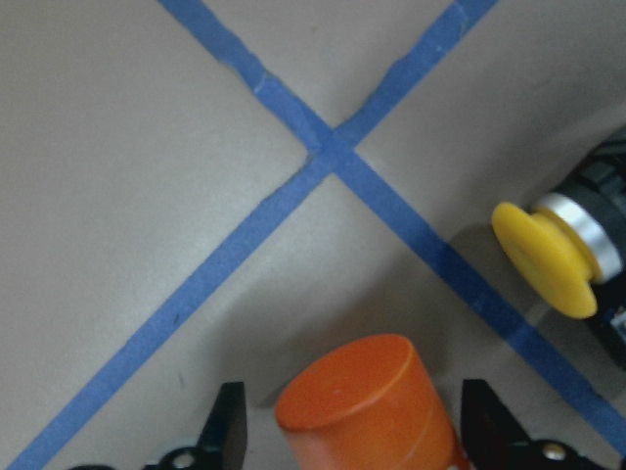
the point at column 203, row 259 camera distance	158 mm
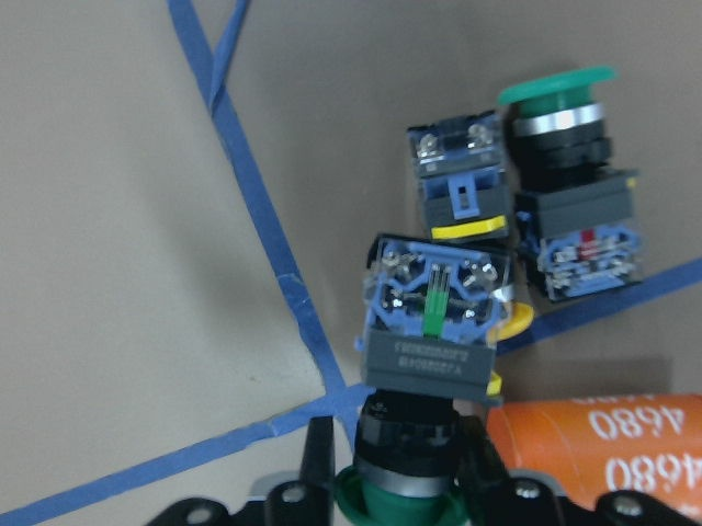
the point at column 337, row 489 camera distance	142 mm
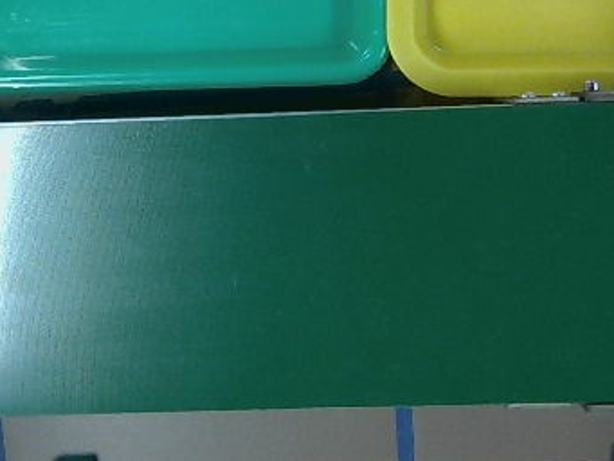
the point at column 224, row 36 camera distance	465 mm
